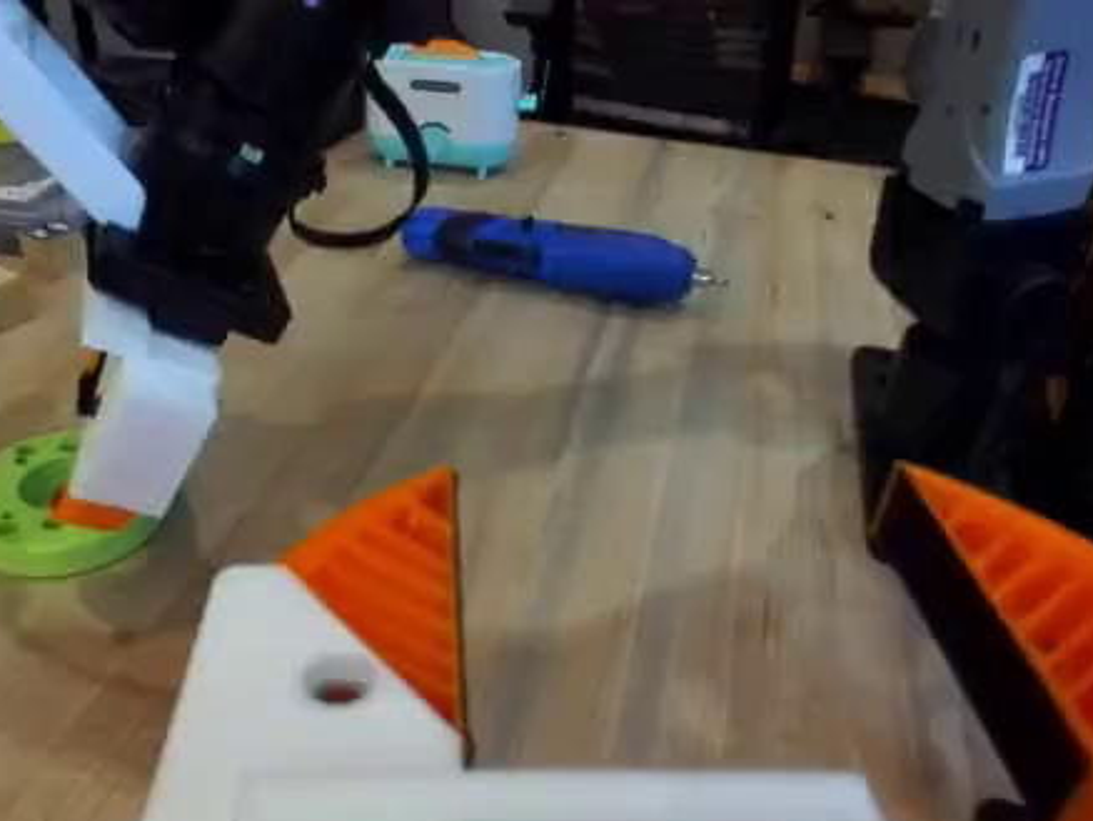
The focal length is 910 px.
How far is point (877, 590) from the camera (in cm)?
40.9
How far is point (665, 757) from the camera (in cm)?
33.3
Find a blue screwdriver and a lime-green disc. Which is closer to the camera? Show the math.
Blue screwdriver: at (620, 265), depth ≈ 59.4 cm
Lime-green disc: at (26, 545), depth ≈ 38.5 cm
Comparison: 38.5 < 59.4
Closer to the camera: lime-green disc
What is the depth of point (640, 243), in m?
0.596
